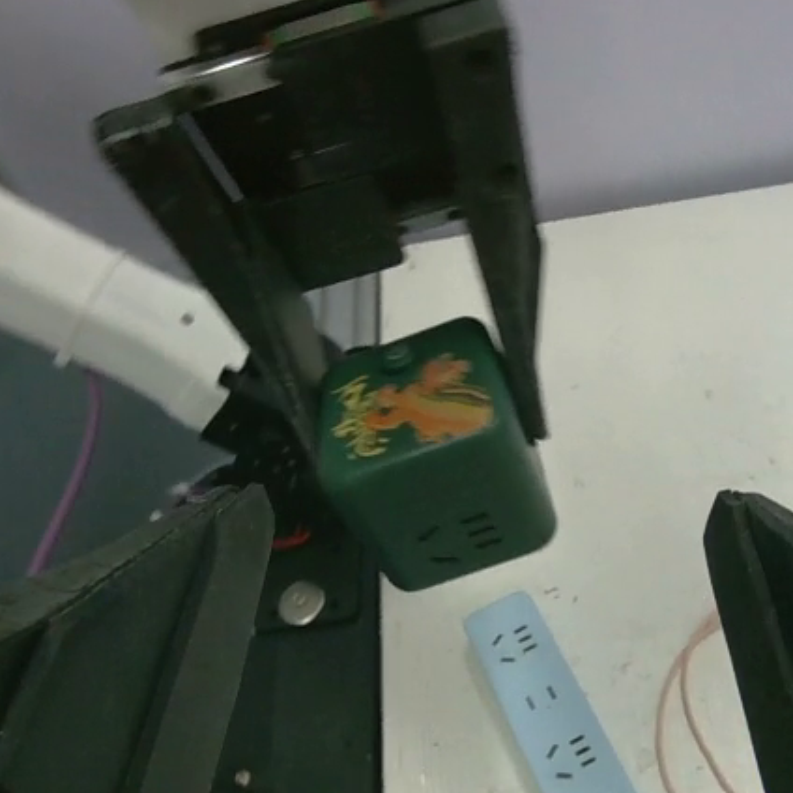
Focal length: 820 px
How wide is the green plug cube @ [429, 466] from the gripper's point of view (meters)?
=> 0.056 meters
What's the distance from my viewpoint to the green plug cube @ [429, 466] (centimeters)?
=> 21.9 centimeters
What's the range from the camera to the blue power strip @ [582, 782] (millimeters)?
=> 412 millimeters
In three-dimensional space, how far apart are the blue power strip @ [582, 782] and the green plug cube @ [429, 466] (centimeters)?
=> 26.7 centimeters
